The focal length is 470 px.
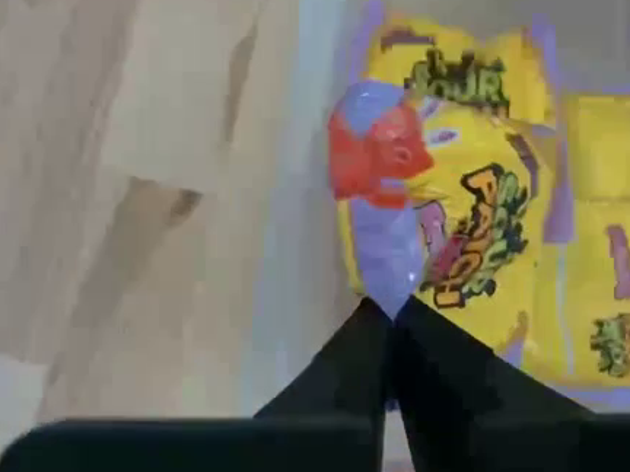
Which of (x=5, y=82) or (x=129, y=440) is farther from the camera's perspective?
(x=5, y=82)

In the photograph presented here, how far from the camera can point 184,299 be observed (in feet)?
0.58

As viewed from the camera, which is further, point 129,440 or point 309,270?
point 309,270

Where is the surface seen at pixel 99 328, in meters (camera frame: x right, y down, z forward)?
(-0.078, 0.034, 0.176)

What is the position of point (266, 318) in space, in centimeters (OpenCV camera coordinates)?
(-1.8, 3.1, 17.7)

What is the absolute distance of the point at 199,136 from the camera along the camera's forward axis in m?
0.18

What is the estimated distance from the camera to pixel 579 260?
0.14 metres

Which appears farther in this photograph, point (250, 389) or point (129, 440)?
point (250, 389)

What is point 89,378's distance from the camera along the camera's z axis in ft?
0.58

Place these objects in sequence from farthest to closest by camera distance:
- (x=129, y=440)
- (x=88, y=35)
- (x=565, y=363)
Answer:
(x=88, y=35), (x=565, y=363), (x=129, y=440)

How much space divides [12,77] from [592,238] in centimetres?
20.6

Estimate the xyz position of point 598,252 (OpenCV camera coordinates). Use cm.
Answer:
(8.7, 0.5, 13.8)

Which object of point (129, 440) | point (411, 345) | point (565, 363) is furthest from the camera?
point (565, 363)

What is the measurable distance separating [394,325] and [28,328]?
14.8cm

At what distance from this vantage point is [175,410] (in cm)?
17.5

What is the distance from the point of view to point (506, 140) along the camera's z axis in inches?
4.55

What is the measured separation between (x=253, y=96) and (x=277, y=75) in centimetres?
1.2

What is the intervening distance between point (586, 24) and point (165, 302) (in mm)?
194

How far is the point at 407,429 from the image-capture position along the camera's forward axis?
87 mm

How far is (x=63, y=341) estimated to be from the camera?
176 mm

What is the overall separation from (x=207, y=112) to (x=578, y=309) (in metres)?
0.14

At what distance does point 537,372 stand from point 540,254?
35mm

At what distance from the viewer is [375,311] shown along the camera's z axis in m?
0.09
